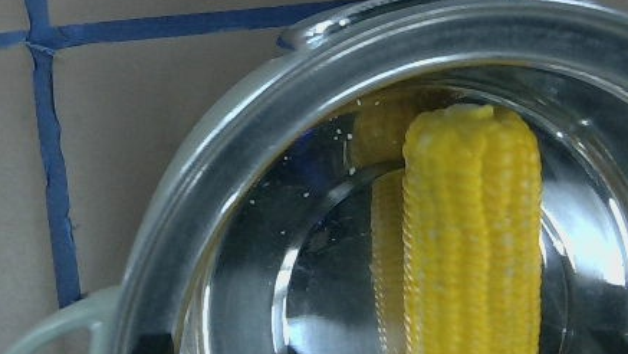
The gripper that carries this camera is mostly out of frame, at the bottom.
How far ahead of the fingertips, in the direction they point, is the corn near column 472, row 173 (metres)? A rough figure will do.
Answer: 0.07
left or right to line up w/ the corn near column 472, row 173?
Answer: right
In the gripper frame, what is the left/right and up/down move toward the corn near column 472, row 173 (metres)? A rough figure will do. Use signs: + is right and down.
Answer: (0.04, -0.03)
